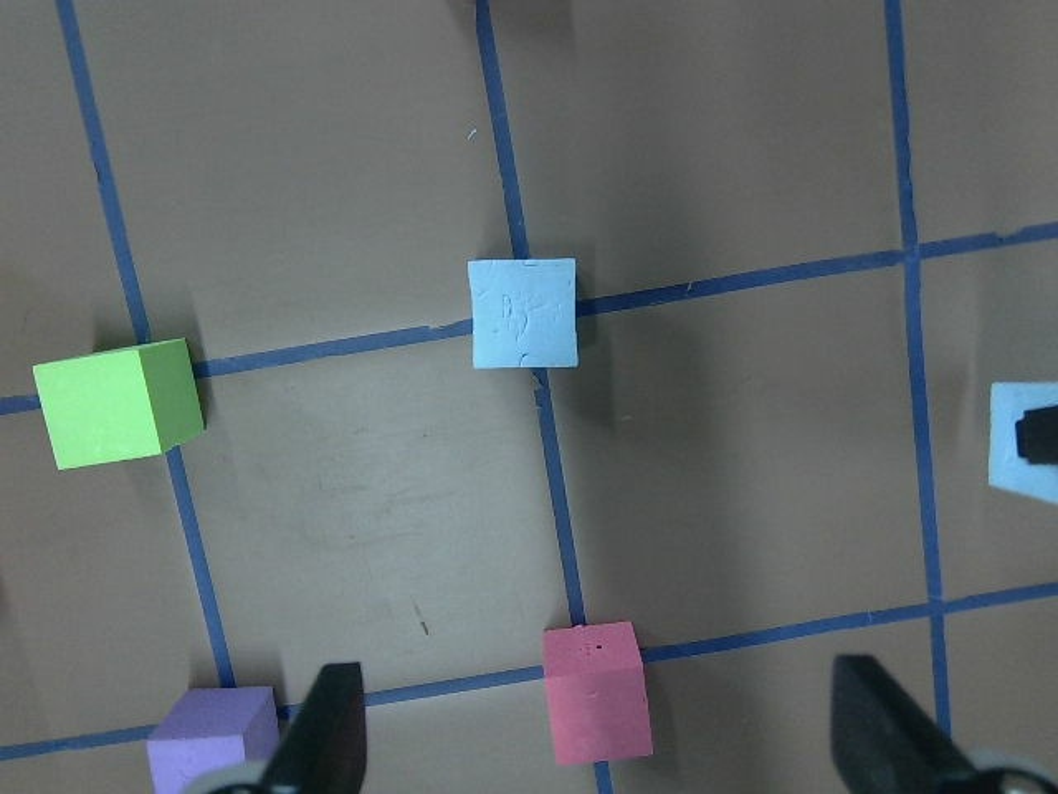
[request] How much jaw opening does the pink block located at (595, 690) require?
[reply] Approximately 5.9 cm.
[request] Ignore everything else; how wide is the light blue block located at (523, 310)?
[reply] Around 5.6 cm across.
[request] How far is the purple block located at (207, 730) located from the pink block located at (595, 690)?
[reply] 24.1 cm or so.
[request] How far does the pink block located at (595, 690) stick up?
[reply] I'd say 5.8 cm.
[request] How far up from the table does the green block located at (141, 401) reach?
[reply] It's 6.2 cm tall.
